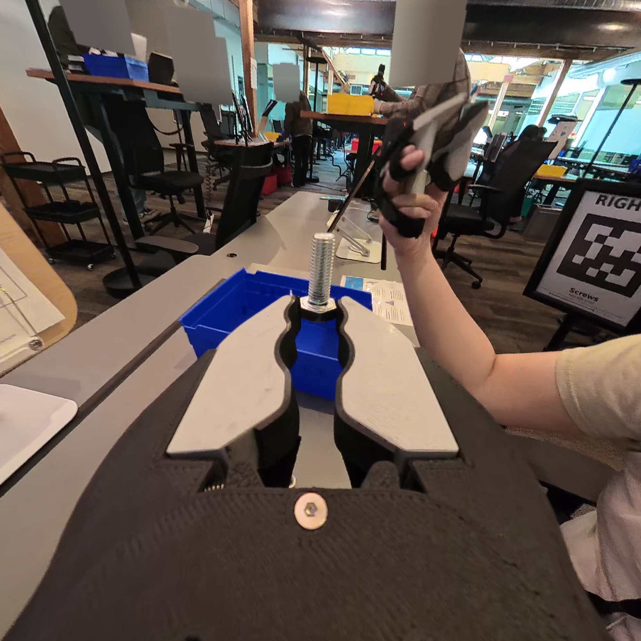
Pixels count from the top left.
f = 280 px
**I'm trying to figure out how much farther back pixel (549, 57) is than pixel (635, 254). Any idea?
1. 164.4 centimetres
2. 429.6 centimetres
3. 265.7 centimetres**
2. 429.6 centimetres

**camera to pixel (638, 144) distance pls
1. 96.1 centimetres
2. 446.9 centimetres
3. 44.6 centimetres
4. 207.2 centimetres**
2. 446.9 centimetres

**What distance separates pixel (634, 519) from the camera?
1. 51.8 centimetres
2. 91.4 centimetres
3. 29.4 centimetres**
3. 29.4 centimetres

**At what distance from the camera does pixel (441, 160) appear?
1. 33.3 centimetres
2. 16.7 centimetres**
1. 33.3 centimetres

